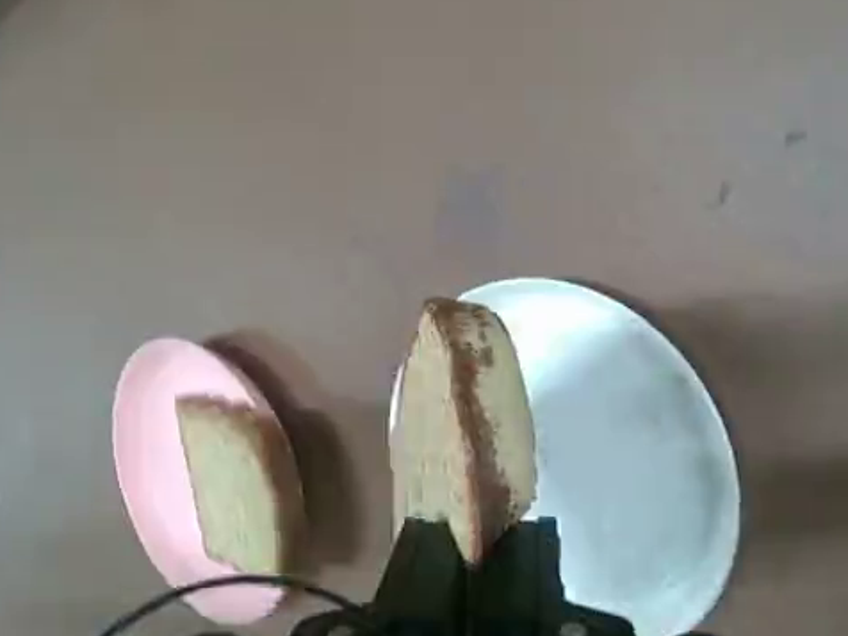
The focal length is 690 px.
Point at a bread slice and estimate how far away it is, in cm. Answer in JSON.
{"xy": [236, 446], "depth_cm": 40.1}
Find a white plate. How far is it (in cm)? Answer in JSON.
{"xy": [638, 487], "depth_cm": 31.1}
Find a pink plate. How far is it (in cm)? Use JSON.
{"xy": [168, 367], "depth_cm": 48.2}
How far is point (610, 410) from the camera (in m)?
0.31
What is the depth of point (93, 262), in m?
0.54
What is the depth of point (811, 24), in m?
0.25
